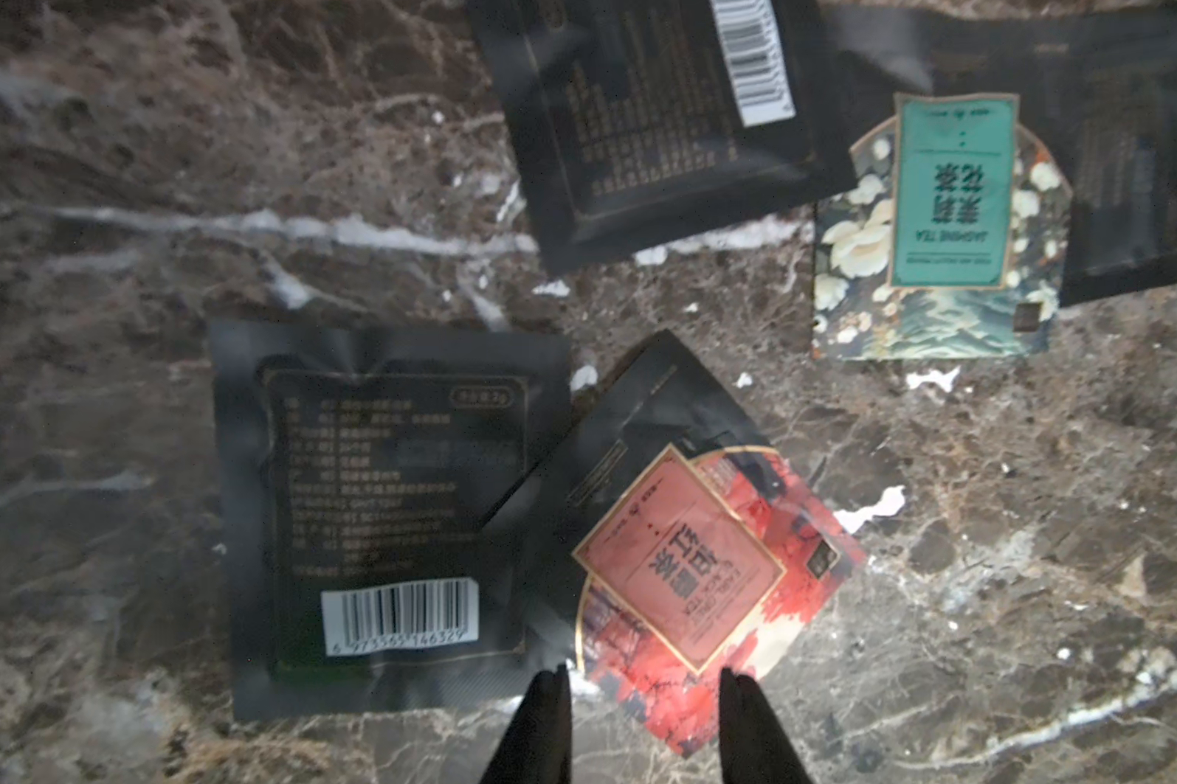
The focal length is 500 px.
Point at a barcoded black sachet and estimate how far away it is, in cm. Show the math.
Position in the image: (668, 98)
Opposite edges: (510, 132), (825, 45)
Span in pixels = √((825 − 510)² + (132 − 45)²) = 327 px
Actual span ≈ 8.6 cm
Distance = focal length × actual span / span in pixels = 500 × 8.6 / 327 = 13.1 cm
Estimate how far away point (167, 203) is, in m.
0.109
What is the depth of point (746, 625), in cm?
14.2
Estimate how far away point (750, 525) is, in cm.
13.9
